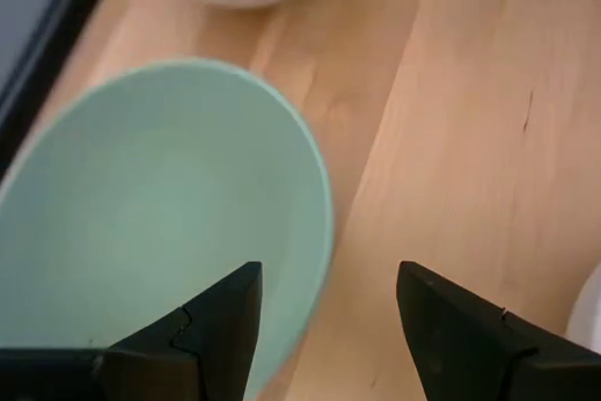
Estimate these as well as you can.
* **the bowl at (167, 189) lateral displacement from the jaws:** Left by 2.8 inches.
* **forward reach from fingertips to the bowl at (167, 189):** 2.7 inches.
